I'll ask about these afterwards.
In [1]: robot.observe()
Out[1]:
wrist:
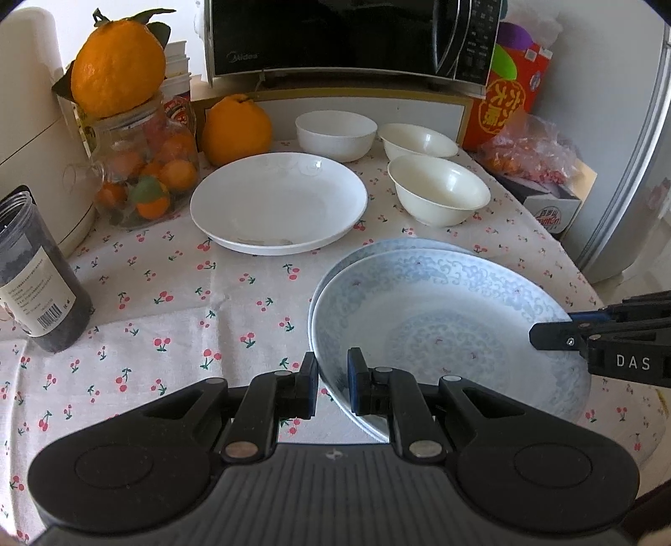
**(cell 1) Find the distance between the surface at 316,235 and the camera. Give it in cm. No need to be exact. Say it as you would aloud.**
twenty-nine centimetres

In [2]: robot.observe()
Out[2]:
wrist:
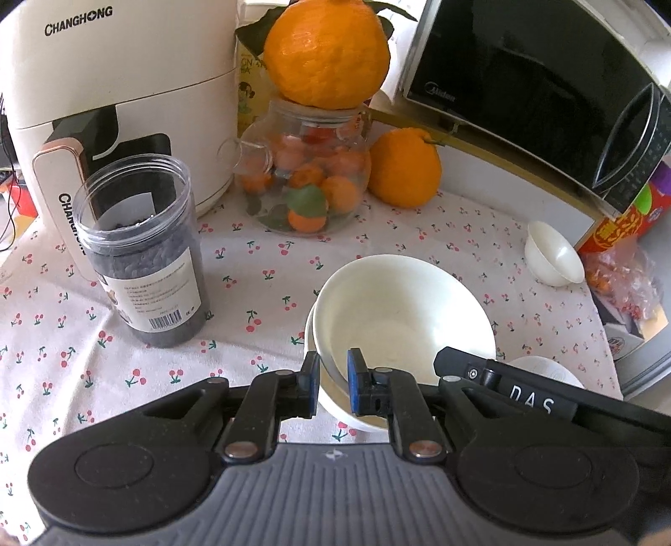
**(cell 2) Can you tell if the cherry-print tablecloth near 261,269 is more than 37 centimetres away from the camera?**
no

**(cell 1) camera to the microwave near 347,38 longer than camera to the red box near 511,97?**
no

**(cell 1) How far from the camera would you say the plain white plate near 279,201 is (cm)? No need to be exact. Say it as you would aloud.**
thirty-three centimetres

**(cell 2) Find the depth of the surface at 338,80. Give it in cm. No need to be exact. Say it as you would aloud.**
eighteen centimetres

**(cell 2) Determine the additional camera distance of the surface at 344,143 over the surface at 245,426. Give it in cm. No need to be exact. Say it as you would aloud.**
twenty centimetres

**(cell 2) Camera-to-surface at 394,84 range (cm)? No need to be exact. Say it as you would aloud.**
thirty-four centimetres

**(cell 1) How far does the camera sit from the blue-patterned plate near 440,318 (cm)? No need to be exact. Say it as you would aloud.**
twenty centimetres

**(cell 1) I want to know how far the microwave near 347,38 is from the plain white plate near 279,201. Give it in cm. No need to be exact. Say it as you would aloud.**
twenty-seven centimetres

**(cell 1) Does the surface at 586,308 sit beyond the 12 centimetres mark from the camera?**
yes

